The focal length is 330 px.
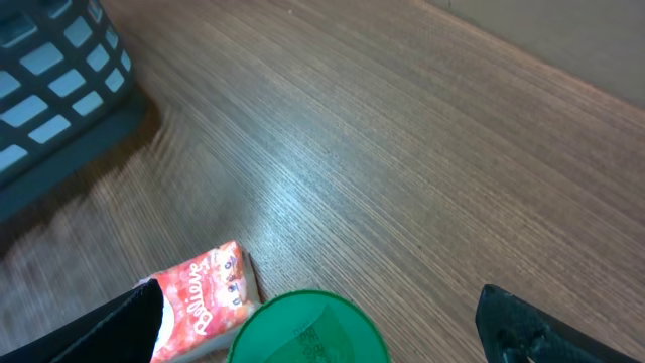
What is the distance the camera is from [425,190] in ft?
0.809

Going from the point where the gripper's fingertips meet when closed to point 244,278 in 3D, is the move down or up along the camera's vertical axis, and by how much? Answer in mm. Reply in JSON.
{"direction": "down", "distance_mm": 26}

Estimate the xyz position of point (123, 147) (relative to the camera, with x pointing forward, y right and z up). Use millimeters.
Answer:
(303, -183, 31)

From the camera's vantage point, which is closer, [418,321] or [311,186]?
[418,321]

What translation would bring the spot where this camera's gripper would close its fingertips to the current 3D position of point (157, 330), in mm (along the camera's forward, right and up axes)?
(-2, -46, -8)

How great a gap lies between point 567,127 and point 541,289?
0.138 metres

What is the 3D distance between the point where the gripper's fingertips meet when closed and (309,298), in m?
0.044

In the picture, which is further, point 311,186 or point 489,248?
point 311,186

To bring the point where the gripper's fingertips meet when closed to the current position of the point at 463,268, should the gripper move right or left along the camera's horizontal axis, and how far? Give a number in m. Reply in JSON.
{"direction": "right", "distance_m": 0.095}

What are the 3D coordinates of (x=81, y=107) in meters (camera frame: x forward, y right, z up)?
(0.259, -0.190, 0.059)

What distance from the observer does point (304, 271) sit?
0.743 feet

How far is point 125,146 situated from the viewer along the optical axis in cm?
30.4

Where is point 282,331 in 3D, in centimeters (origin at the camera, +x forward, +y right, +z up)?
(13.1, -1.5, -6.1)

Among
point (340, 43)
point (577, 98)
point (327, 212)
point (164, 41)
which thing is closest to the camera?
point (327, 212)

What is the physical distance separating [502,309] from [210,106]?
299mm

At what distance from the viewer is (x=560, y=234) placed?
21.8 cm

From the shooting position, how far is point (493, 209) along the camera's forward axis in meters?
0.233

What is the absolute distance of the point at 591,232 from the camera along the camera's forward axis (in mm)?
217

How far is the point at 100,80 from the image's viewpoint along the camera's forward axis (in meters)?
0.259

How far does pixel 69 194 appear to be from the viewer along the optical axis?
11.16 inches

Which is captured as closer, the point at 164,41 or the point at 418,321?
the point at 418,321

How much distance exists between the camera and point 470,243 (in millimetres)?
223

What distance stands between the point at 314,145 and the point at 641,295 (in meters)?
0.236

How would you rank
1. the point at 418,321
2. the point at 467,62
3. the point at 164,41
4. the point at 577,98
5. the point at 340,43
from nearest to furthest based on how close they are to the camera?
the point at 418,321
the point at 577,98
the point at 467,62
the point at 340,43
the point at 164,41

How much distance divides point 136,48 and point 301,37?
19.6cm

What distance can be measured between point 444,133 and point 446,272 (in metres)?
0.115

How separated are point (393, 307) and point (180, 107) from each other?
26.5 cm
